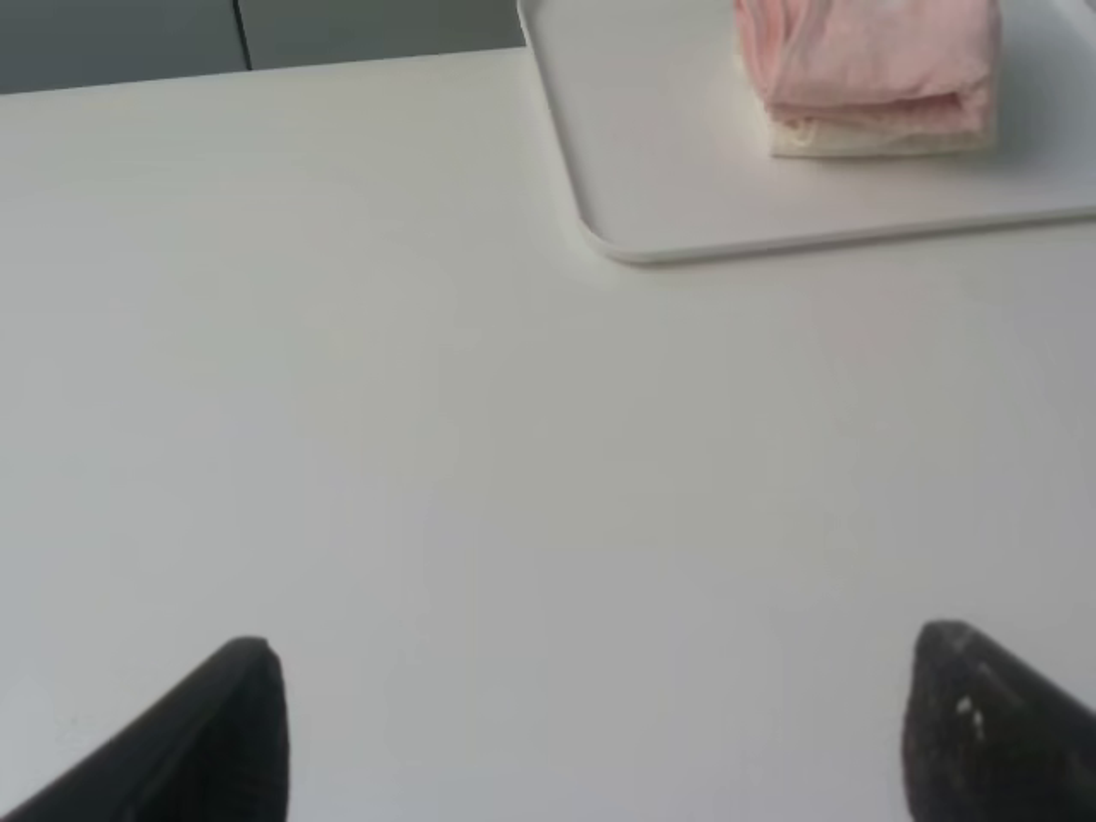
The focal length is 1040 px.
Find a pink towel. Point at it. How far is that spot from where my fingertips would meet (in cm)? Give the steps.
Where the fingertips would meet: pixel (586, 670), depth ≈ 12.4 cm
Pink towel: pixel (874, 41), depth ≈ 55.5 cm
Forward = object depth − fingertip depth = 55.5 − 12.4 = 43.1 cm
Right of the fingertips ≈ 16.4 cm
Down from the fingertips ≈ -22.9 cm
Straight-line distance = √(forward² + right² + down²) = √(43.1² + 16.4² + (-22.9)²) = 51.5 cm
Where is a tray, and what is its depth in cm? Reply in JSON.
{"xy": [685, 190], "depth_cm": 58.7}
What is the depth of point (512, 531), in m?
0.44
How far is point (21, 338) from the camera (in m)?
0.49
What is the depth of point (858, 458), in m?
0.48
